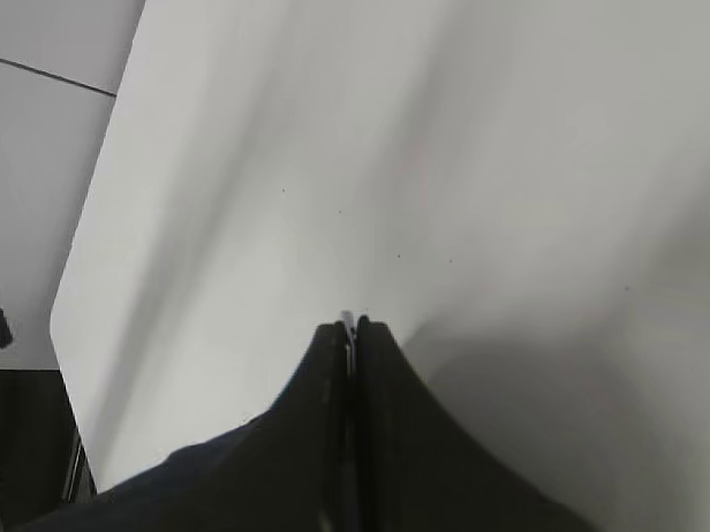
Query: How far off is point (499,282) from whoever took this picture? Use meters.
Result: 0.246
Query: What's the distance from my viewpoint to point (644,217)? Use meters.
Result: 0.205
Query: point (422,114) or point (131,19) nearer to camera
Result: point (422,114)
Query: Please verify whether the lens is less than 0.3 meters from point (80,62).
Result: no
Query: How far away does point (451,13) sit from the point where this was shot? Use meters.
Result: 0.292
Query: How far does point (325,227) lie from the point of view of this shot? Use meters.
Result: 0.341
